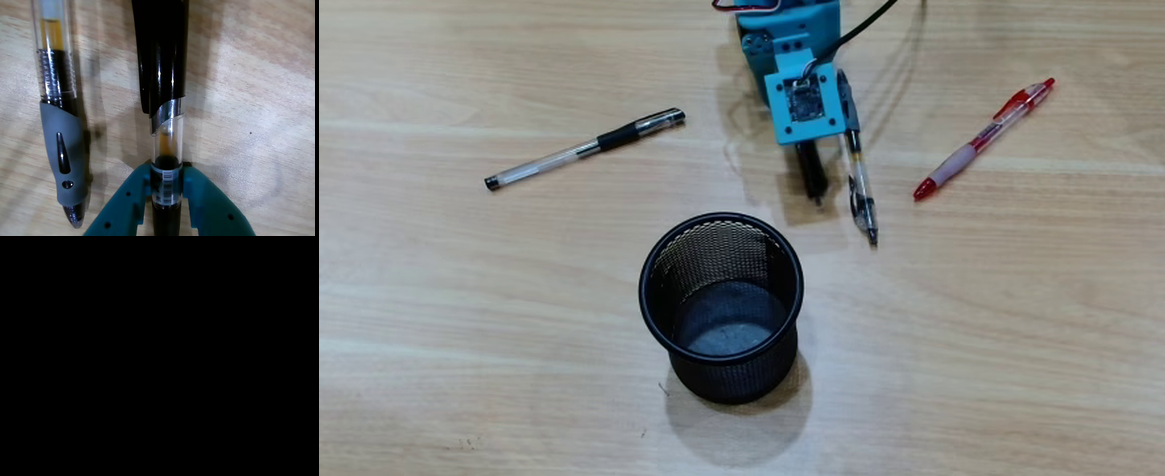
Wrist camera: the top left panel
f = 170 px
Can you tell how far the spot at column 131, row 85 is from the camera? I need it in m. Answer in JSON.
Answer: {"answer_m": 0.108}
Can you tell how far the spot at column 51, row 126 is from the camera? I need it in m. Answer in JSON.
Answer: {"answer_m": 0.098}
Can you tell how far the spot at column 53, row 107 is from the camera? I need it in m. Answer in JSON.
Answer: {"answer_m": 0.095}
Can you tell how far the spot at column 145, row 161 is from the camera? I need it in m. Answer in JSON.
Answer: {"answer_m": 0.132}
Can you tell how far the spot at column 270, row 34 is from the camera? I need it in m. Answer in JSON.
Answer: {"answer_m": 0.096}
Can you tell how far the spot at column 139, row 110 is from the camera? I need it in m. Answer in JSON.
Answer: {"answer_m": 0.115}
